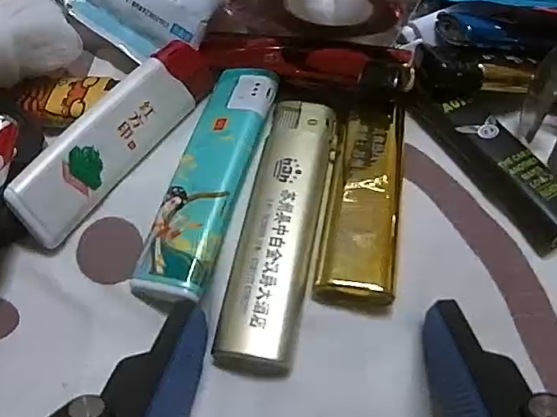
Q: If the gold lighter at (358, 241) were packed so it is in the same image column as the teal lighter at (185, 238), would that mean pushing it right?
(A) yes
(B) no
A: (B)
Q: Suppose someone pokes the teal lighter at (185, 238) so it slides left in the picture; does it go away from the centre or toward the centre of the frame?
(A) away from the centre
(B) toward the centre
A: (A)
